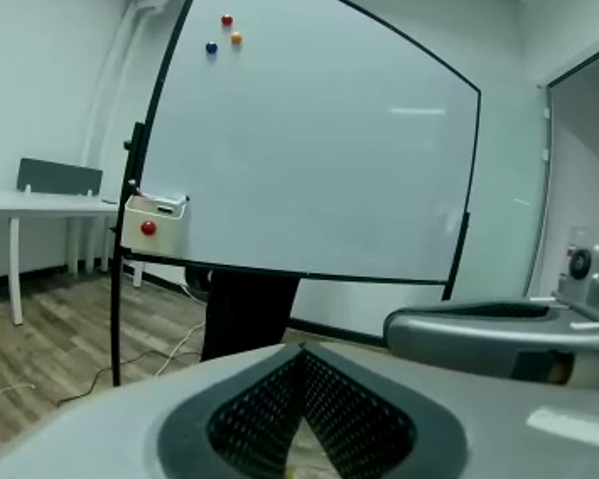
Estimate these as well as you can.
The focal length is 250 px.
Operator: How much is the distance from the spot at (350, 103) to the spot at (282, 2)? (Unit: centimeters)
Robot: About 35.9cm.
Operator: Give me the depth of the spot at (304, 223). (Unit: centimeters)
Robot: About 70.3cm.
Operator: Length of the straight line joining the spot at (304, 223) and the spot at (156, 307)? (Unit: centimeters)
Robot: About 178.6cm.
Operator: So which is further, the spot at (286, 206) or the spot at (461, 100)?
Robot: The spot at (461, 100).
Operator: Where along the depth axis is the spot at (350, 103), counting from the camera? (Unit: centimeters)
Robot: About 68.3cm.
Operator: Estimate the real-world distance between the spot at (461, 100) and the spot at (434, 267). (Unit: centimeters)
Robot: About 69.5cm.
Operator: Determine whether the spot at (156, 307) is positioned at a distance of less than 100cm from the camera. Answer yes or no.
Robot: No.
